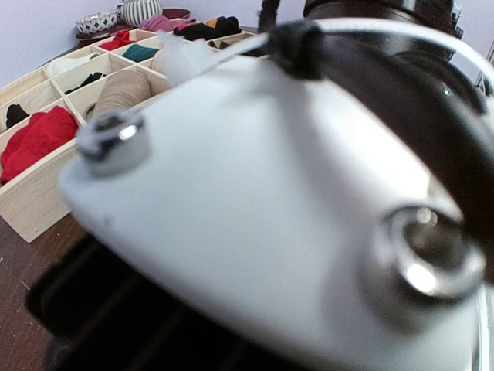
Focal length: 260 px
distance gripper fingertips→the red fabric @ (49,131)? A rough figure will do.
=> 8 inches
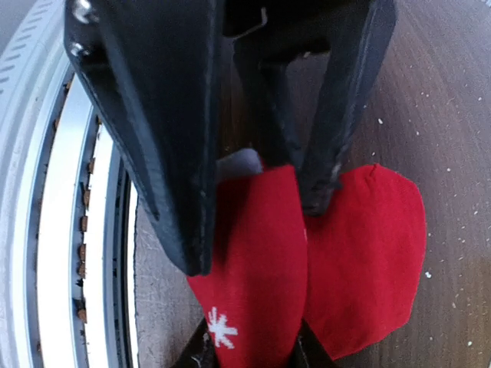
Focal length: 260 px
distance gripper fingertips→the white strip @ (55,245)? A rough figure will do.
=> 4 inches
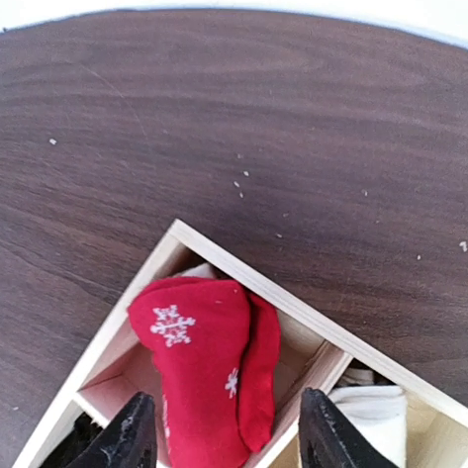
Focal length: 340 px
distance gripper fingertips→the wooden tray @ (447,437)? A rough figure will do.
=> 4 inches
